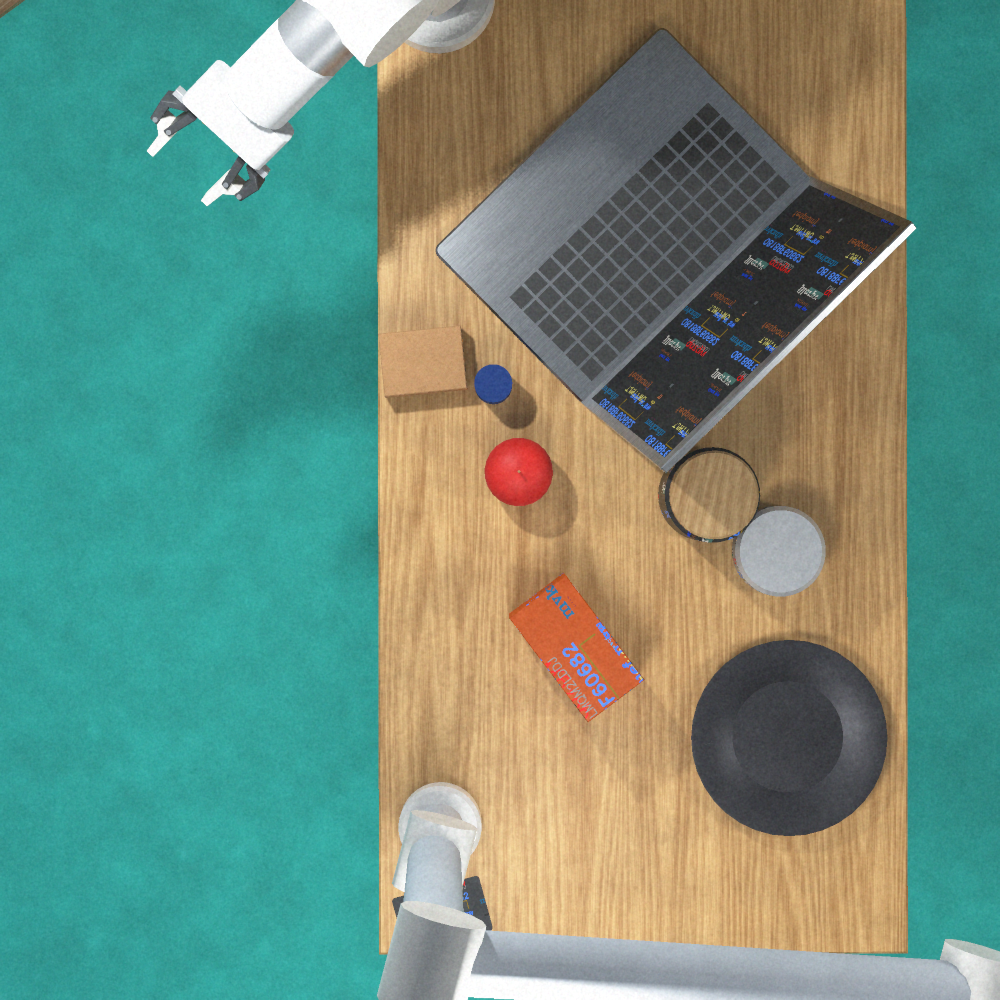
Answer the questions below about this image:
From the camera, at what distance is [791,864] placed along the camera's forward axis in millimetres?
1997

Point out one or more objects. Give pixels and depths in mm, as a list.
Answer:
- jar (709, 495): 1889 mm
- box (422, 361): 1967 mm

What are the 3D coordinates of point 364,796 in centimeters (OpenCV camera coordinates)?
(-18.3, 40.1, 283.6)

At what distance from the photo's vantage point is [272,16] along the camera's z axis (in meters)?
2.835

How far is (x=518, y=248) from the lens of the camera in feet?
6.510

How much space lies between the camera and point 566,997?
1.440 metres

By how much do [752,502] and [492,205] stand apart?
0.378m

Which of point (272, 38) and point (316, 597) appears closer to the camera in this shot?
point (272, 38)

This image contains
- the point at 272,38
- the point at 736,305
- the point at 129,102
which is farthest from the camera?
the point at 129,102

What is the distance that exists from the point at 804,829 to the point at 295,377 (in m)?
1.129

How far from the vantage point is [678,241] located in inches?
78.12

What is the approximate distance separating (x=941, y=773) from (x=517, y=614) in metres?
1.111

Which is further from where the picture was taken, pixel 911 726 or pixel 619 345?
pixel 911 726

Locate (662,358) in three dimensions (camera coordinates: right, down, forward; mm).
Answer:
(150, -131, 1940)

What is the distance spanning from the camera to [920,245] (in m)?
2.835

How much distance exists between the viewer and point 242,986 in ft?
9.306

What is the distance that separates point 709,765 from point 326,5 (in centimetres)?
79.7

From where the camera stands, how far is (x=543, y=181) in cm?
198.4
